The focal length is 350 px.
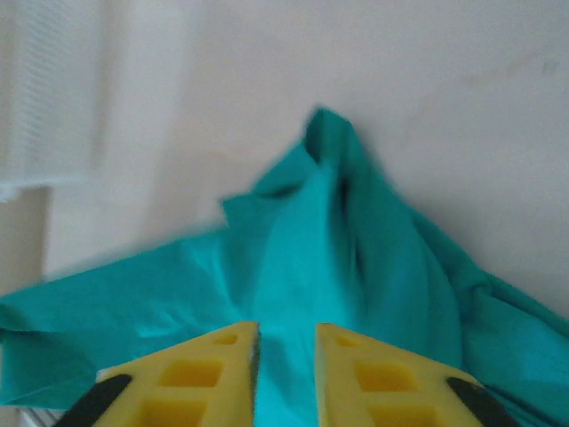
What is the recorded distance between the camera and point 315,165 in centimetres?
26.6

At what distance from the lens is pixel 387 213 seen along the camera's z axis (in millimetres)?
220

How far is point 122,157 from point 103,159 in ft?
0.169

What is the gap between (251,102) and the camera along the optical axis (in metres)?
0.338

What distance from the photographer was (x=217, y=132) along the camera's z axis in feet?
1.199

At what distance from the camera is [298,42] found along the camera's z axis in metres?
0.306

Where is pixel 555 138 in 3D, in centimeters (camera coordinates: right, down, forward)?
(15.6, -4.3, 19.8)

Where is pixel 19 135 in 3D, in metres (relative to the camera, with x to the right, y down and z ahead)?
(-0.313, -0.092, 0.410)

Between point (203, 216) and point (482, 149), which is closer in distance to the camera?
point (482, 149)

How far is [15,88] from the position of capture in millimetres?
403

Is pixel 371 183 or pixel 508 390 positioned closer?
pixel 508 390

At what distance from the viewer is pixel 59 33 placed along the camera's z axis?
44.7cm

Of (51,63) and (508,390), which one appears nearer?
(508,390)

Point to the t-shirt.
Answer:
(338, 258)

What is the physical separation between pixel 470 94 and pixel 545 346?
0.153 metres

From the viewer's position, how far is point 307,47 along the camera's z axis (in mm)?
301

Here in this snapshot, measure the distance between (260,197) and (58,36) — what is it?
38.1 cm

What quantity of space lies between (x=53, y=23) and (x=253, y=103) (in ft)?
1.032
